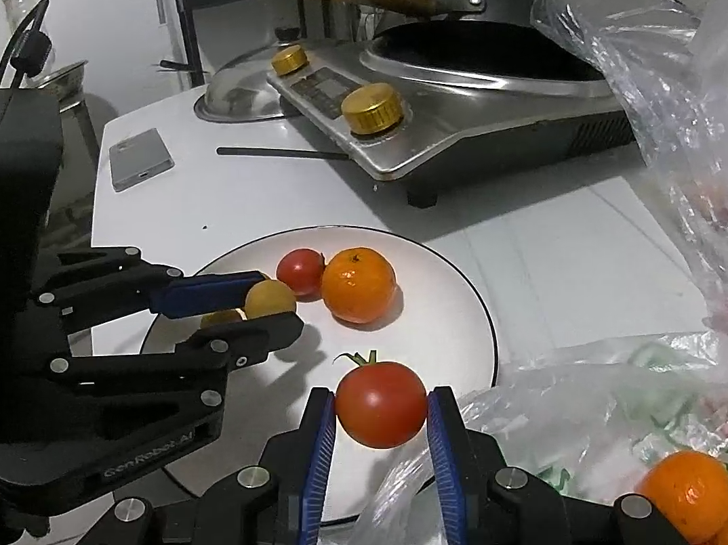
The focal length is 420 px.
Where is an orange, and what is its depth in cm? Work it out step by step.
Position in the image: (357, 278)
Edges: (347, 321), (369, 248)
Size in the image = sqrt((369 - 347)^2 + (321 - 248)^2) = 76 px
Real size: about 4.0 cm
Distance = focal length * real size / size in the image = 420 * 4.0 / 76 = 22.1 cm
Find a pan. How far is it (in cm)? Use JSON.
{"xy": [459, 28], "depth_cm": 37.2}
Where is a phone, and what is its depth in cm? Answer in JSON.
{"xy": [142, 156], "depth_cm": 44.0}
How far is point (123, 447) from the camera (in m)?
0.097
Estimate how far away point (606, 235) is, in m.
0.289
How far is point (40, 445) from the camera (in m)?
0.080
